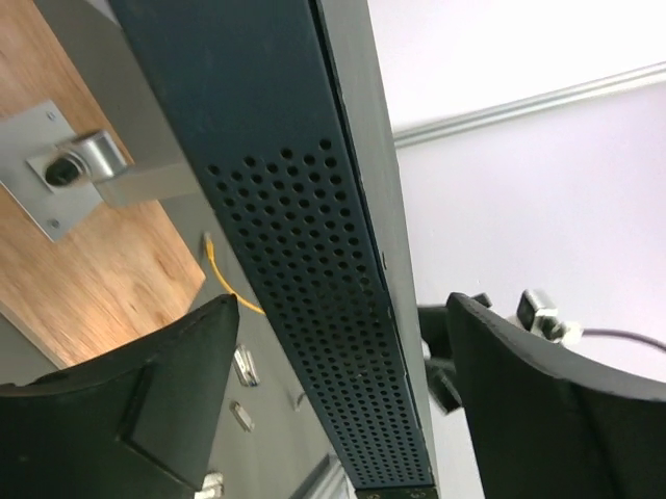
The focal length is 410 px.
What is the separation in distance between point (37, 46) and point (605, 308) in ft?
3.381

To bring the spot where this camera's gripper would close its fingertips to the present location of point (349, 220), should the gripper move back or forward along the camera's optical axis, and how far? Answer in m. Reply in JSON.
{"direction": "back", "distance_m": 0.036}

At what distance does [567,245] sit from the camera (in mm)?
892

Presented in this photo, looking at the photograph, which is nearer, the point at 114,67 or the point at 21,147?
the point at 21,147

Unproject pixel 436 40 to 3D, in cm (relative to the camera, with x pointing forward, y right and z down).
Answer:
(82.3, 20.0, -42.9)

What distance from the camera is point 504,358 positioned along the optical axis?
0.315 feet

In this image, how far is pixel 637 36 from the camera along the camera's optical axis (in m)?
0.812

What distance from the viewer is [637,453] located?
0.181ft

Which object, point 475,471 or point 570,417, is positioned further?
point 475,471

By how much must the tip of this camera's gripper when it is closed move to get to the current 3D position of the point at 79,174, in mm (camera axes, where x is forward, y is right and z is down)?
(190, -219, -83)

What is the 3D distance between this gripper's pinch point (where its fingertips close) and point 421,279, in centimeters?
83.6

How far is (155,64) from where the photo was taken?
0.297 feet

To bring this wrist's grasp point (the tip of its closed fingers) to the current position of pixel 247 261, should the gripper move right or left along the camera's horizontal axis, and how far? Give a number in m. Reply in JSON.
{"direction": "left", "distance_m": 0.029}

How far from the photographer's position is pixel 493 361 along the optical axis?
0.103 metres

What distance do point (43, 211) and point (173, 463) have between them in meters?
0.343

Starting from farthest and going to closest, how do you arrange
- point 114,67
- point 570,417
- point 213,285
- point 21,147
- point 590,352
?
point 590,352 → point 213,285 → point 114,67 → point 21,147 → point 570,417

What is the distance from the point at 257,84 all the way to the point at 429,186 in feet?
3.036

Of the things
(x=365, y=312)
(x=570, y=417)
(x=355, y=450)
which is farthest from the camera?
(x=355, y=450)

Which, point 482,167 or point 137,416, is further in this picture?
point 482,167

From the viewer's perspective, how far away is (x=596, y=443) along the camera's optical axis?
6.1 centimetres

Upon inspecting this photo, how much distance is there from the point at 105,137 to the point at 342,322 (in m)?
0.311

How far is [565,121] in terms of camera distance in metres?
0.919

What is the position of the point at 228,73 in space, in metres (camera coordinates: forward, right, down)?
(0.091, -0.025, -0.040)

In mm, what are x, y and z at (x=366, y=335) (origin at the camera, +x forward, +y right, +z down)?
(141, 10, 30)

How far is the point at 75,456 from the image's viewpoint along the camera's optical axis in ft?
0.207

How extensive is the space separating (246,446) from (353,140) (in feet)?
1.996

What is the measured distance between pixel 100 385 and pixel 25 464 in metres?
0.015
